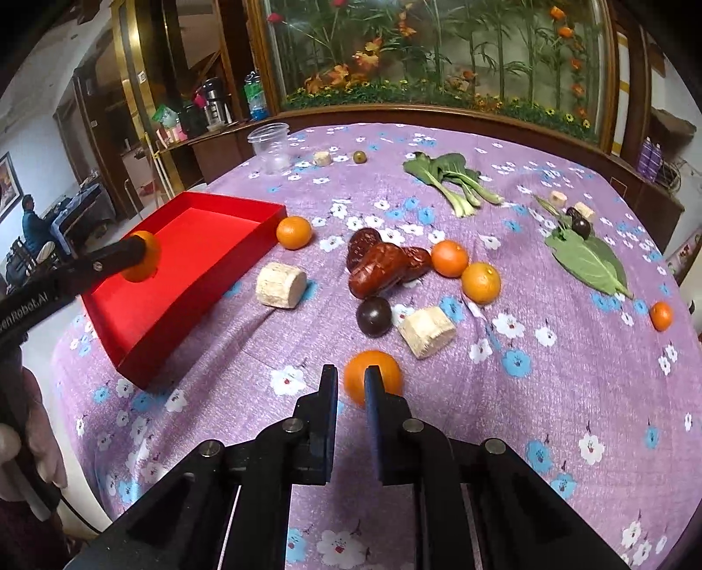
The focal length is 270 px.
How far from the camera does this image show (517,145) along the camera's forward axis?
0.48 m

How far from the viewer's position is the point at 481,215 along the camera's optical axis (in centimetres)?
27.8

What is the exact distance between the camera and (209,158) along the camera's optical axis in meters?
1.38

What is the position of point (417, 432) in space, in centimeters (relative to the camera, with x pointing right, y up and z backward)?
(2.2, -4.0, -7.4)

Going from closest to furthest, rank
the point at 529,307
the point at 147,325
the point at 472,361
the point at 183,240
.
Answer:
the point at 472,361, the point at 529,307, the point at 147,325, the point at 183,240

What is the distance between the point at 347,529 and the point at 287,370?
4.41 inches

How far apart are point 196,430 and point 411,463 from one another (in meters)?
0.15

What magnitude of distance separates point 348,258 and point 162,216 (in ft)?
1.08

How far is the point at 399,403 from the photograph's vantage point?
0.303 feet

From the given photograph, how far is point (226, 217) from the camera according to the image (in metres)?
0.33

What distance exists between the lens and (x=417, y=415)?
148 mm

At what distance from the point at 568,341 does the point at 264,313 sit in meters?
0.25

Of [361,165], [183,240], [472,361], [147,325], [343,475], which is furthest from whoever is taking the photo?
[361,165]

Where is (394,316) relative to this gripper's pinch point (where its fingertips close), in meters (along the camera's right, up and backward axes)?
(0.035, 0.026, -0.070)

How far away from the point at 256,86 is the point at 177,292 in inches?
58.11

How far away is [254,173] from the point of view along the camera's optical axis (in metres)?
0.46

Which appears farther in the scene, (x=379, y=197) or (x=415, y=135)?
(x=415, y=135)

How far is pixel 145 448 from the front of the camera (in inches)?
5.22

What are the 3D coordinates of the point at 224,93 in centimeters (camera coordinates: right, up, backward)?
(-83.0, 142.1, -127.0)

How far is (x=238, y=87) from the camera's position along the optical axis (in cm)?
110.6

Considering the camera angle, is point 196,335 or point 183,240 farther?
point 183,240

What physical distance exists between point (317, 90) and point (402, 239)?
1.37 metres

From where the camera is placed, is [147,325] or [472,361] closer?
[472,361]

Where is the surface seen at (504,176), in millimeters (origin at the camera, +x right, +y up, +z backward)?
(264, 212, -360)

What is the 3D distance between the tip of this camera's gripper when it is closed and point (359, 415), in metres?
0.04

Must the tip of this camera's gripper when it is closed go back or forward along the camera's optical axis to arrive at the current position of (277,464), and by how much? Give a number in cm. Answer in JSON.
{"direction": "back", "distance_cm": 6.8}

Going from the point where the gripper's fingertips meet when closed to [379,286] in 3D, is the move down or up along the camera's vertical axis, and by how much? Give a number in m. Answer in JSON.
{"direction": "up", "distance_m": 0.047}
